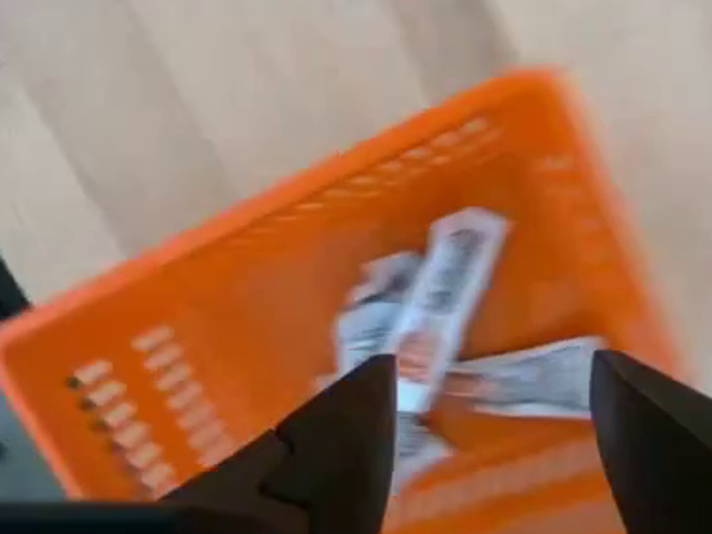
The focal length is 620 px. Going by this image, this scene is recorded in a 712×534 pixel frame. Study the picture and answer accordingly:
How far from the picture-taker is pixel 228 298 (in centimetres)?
20.5

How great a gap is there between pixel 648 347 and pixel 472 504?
0.259 feet

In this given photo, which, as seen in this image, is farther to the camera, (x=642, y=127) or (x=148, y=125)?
(x=148, y=125)

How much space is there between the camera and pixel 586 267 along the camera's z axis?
6.50 inches

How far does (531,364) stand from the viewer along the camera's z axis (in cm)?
17.6

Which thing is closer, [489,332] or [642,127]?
[642,127]

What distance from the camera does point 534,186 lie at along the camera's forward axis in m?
0.17

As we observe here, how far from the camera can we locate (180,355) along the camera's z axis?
0.21 metres

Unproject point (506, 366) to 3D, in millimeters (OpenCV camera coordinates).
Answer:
(45, 29, 179)

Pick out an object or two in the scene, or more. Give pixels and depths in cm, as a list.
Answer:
- orange tray (203,372): 21.1 cm

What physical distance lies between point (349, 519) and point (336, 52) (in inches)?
5.48

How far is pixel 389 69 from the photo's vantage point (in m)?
0.17

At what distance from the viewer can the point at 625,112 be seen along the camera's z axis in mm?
158

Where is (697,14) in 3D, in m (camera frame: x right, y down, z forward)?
(0.087, -0.065, 0.147)

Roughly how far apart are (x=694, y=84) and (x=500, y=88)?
0.07 m

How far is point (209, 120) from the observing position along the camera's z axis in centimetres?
19.4

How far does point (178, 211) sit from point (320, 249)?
1.92 inches

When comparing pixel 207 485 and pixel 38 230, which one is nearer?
pixel 207 485
